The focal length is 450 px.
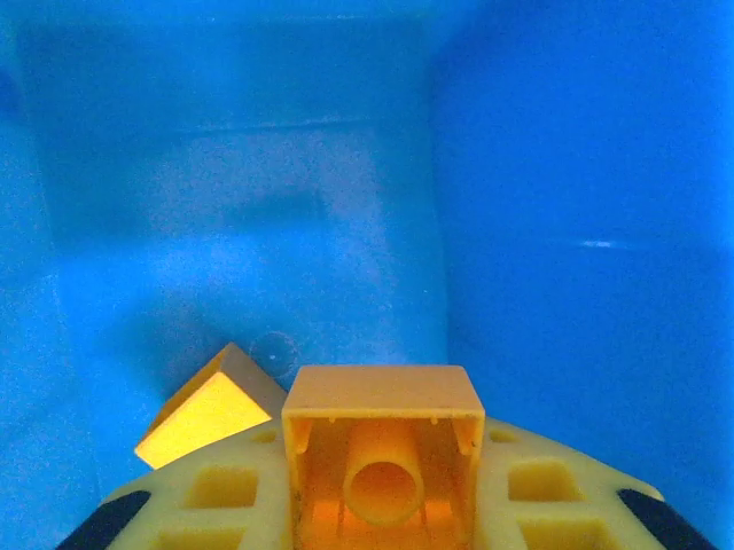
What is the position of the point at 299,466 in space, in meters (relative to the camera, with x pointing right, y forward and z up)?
(-0.011, 0.068, -0.029)

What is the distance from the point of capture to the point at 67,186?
0.139 metres

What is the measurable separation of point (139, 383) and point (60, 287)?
0.130 feet

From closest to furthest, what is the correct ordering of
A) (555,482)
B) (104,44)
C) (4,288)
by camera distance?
(555,482) < (4,288) < (104,44)

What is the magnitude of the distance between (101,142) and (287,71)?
6.3 cm

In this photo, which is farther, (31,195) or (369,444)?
(31,195)

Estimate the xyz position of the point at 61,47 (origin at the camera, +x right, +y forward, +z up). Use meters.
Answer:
(-0.093, 0.133, 0.068)

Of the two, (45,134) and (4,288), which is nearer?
(4,288)

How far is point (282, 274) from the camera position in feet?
0.511

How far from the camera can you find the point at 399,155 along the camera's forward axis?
15.9cm

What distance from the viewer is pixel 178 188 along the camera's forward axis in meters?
0.146

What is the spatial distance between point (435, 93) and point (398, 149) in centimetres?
2.2

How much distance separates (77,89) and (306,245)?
0.084 metres

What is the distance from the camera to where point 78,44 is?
0.438 feet

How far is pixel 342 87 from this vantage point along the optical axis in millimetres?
152

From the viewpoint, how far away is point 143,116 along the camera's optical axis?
5.55 inches

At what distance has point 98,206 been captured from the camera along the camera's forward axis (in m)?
0.141
